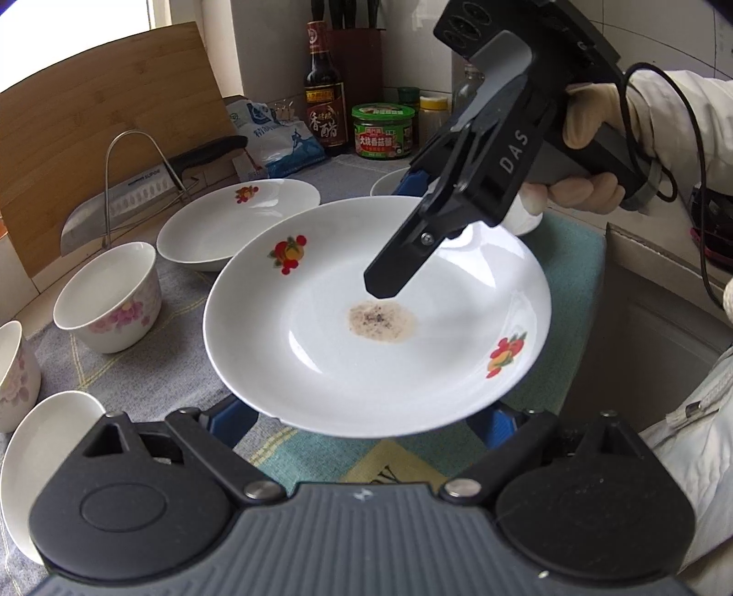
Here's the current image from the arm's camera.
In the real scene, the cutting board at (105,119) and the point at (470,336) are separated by 47.1 centimetres, point to point.
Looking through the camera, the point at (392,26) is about 47.6 centimetres away.
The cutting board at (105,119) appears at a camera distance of 28.9 centimetres.
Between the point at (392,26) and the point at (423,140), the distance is 24.4 centimetres.
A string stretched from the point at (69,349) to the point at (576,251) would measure 53.4 centimetres.
